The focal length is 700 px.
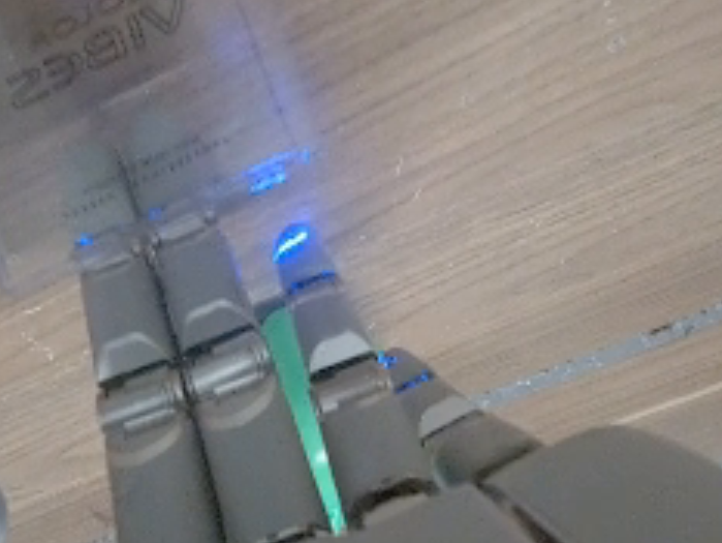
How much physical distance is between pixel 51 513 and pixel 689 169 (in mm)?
321

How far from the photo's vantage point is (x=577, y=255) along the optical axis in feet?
0.996

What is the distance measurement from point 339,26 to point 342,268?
0.299ft

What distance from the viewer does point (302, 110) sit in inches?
8.07

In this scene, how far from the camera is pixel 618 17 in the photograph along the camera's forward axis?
0.722ft

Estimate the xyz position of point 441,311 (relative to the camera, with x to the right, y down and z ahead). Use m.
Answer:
(0.032, 0.017, 0.303)

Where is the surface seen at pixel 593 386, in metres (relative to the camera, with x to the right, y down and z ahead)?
(0.126, 0.061, 0.403)

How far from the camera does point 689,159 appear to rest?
0.279 metres

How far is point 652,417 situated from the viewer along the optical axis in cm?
46.6

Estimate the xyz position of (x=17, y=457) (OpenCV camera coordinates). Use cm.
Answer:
(-15.5, 7.6, 28.6)

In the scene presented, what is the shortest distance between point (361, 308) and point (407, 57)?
4.11 inches

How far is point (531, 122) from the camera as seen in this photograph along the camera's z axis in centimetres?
23.8

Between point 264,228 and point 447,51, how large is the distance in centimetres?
7.5

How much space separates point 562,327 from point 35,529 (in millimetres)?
285

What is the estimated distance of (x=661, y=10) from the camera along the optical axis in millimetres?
224

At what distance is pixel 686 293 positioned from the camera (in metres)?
0.356

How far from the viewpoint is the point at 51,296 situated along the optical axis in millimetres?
224
